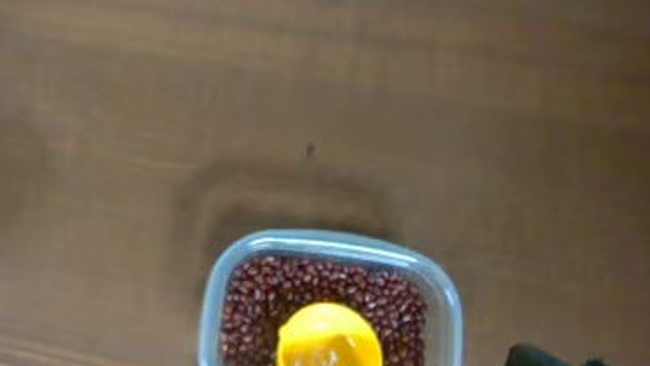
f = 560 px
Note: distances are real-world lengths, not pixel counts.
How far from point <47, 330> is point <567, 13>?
Around 20.3 inches
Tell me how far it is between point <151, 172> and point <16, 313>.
Around 5.6 inches
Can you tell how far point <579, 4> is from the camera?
Around 21.4 inches
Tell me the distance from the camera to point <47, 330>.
Around 15.2 inches
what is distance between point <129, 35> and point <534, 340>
Around 15.8 inches
